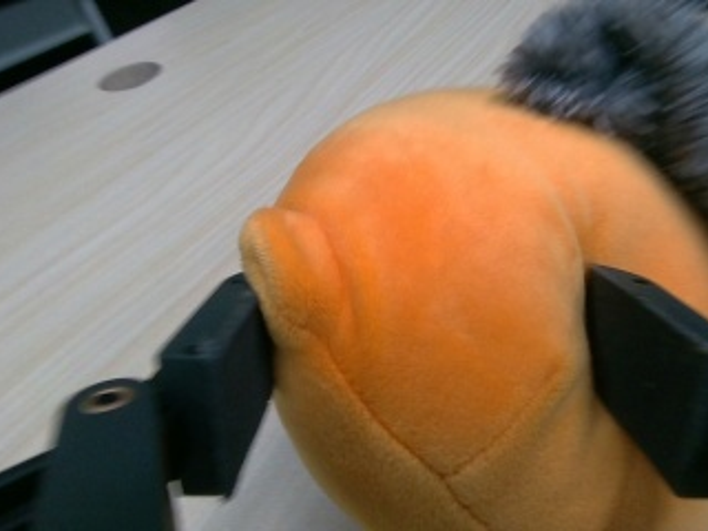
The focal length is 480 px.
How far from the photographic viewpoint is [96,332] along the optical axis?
21.6 cm

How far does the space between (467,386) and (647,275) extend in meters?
0.044

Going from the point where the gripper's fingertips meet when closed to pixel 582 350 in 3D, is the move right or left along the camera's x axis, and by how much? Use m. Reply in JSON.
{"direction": "right", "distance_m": 0.023}

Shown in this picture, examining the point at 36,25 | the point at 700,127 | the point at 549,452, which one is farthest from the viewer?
the point at 36,25

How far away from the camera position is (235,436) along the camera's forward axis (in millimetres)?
74

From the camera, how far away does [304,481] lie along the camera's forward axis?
6.21 inches

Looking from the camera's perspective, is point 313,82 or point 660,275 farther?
point 313,82

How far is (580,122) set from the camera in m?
0.095

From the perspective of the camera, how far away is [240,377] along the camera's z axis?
76 mm

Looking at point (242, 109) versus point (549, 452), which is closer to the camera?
point (549, 452)

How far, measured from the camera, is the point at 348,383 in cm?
8.2

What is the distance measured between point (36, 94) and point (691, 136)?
1.516ft

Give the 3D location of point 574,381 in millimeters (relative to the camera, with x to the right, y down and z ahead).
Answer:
(38, 20, 81)

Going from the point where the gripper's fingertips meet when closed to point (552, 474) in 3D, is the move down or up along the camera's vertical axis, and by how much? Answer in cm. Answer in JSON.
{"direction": "down", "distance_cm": 2.8}

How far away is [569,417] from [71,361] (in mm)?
201

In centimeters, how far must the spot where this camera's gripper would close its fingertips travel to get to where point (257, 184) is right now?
18.3

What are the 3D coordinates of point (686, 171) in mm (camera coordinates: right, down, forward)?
(68, -19, 92)

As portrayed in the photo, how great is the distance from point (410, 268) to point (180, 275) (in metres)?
0.175

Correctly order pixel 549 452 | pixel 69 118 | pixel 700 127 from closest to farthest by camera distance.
pixel 549 452
pixel 700 127
pixel 69 118

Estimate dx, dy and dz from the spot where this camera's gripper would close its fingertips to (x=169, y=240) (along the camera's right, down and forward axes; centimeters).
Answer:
(-11.2, -2.0, 13.9)

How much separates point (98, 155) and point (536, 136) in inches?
12.04

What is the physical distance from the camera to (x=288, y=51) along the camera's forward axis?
1.273 feet

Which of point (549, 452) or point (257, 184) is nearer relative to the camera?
point (549, 452)

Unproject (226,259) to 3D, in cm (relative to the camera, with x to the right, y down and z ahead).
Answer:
(-6.0, -0.3, 23.4)

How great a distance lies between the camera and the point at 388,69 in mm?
342

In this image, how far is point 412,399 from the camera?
80mm
